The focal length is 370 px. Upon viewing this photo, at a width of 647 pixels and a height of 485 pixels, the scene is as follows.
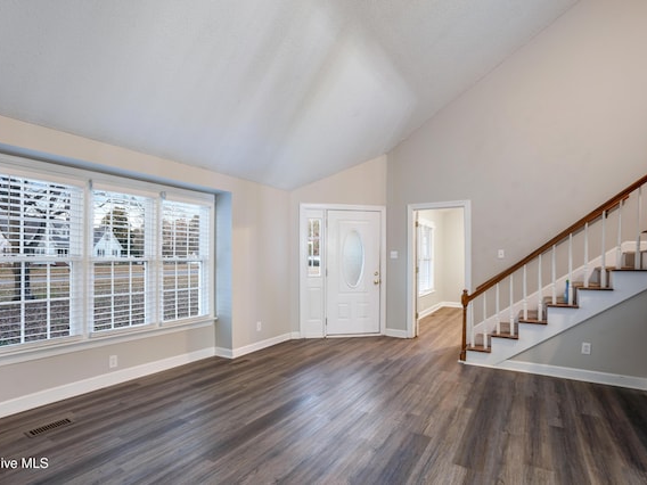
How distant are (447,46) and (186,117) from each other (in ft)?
9.83

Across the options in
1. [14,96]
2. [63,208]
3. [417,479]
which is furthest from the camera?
[63,208]

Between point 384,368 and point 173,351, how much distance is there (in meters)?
2.53

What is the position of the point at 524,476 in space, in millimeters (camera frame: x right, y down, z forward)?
(1209, 1412, 2247)

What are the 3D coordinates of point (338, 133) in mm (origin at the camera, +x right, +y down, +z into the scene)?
(196, -1428, 4807)

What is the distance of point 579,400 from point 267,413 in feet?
9.53

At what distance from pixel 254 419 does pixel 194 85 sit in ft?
9.32

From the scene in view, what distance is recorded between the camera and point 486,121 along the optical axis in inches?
211

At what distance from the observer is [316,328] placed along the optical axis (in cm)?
594

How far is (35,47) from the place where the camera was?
7.58 ft

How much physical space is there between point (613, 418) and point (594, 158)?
3.12m

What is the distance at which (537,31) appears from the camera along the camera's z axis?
16.3 feet

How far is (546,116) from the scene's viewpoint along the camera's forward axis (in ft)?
16.3

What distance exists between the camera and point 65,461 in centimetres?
230

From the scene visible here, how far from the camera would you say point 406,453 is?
2.48m

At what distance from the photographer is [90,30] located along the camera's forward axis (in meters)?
2.33

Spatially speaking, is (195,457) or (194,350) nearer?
(195,457)

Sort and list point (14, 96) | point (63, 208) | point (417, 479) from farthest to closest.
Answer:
point (63, 208) → point (14, 96) → point (417, 479)

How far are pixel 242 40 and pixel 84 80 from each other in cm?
122

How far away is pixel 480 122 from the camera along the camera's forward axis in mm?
5405

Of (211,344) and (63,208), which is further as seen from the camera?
(211,344)

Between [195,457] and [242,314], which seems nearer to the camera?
[195,457]

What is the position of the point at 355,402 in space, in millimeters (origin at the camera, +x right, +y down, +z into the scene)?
(292, 1459, 3342)
